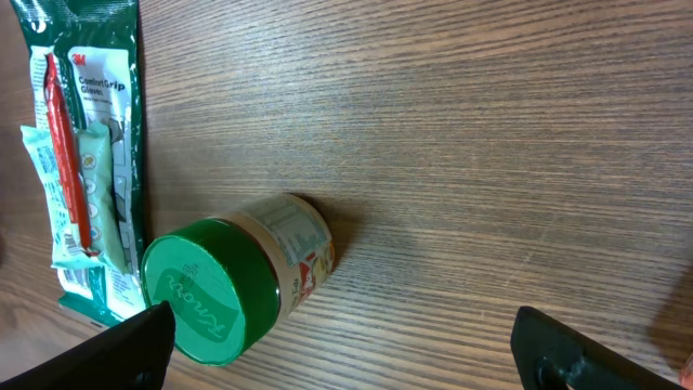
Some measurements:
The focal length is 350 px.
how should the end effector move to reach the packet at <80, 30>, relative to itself left by 20 centimeters, up by 7 centimeters, forward by 22 centimeters
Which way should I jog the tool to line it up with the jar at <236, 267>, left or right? left
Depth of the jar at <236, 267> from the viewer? 15 centimeters
